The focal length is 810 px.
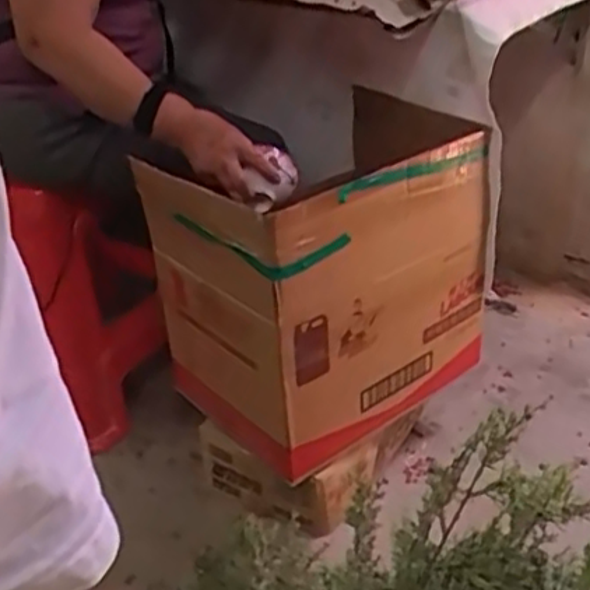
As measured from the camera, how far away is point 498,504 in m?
0.697

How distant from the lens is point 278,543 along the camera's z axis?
1.141 m

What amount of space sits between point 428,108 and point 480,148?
169 millimetres

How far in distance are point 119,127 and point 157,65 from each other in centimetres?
23.1

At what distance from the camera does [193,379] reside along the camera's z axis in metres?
1.306

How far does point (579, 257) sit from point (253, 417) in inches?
35.45

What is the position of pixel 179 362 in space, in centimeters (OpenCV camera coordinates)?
(-18.5, 10.9, 131.6)

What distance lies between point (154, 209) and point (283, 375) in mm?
311

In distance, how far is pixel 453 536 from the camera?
2.381 ft

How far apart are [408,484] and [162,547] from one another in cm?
41.4

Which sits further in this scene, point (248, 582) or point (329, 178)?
point (329, 178)

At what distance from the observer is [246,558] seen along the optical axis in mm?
1044

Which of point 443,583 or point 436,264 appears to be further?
point 436,264

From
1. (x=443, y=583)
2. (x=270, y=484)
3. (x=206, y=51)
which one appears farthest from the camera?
(x=206, y=51)

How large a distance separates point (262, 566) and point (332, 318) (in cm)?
32.5

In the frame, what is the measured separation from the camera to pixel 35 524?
29.6cm

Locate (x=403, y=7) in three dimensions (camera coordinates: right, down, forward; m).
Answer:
(0.156, -0.413, 1.152)

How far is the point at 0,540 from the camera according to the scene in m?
0.287

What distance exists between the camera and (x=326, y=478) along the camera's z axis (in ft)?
4.038

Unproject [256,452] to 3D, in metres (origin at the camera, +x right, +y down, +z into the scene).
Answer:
(-0.058, 0.236, 1.234)

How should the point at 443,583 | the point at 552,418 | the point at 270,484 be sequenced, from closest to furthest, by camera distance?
the point at 443,583 < the point at 270,484 < the point at 552,418

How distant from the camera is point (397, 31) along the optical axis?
1134 millimetres

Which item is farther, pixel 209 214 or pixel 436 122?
pixel 436 122
